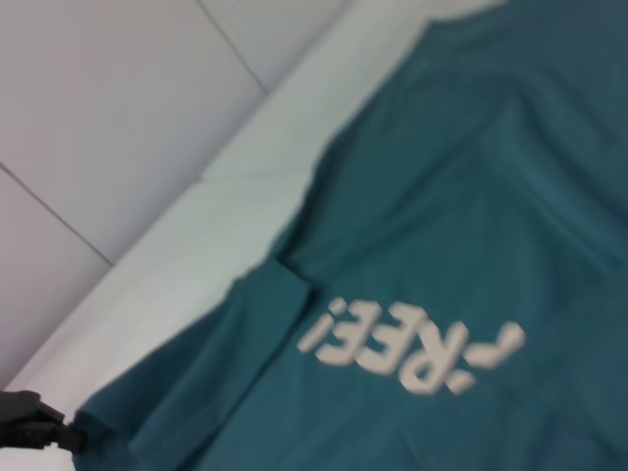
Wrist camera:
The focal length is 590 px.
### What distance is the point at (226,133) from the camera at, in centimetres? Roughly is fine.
It's 100 centimetres away.

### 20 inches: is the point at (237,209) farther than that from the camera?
Yes

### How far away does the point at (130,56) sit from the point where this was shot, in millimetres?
It's about 892 millimetres away.

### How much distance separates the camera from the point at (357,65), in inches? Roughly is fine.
34 inches or so.

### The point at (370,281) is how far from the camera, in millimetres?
Approximately 456 millimetres.

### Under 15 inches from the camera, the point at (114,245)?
No

